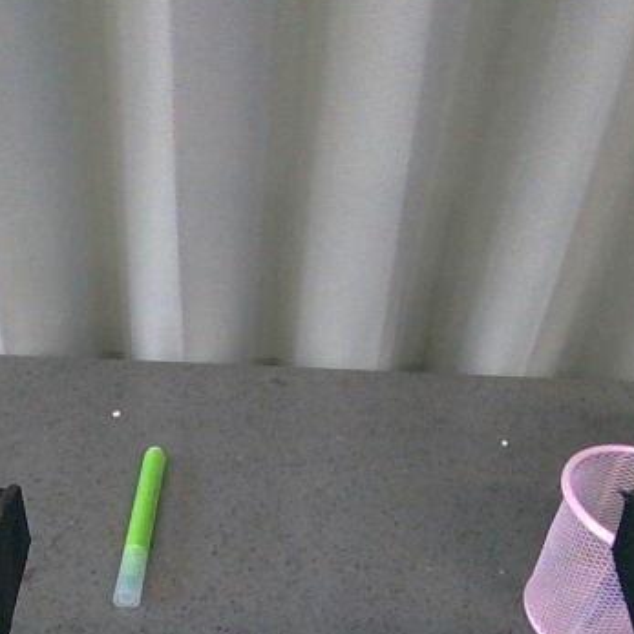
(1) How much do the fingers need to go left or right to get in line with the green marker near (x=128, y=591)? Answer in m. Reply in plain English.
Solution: Best guess: 0.078 metres left.
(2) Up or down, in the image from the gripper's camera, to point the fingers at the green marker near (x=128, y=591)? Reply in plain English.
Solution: Down from the camera's view.
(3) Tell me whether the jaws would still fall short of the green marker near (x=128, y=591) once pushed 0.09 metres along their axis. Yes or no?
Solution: yes
